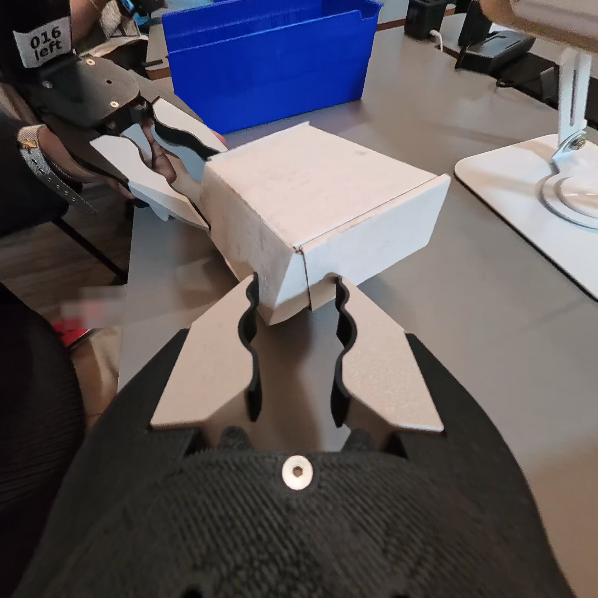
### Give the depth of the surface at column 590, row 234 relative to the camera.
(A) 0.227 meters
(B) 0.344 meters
(A) 0.227 meters

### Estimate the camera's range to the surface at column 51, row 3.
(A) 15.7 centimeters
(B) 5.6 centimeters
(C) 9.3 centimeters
(A) 15.7 centimeters

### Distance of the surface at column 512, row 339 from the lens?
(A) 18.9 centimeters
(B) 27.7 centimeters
(A) 18.9 centimeters

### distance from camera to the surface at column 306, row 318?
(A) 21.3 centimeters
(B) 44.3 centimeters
(A) 21.3 centimeters

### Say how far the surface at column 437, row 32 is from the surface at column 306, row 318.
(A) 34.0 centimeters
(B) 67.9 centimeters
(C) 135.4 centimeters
(B) 67.9 centimeters

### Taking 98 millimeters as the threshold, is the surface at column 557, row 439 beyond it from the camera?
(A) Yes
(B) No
(A) Yes

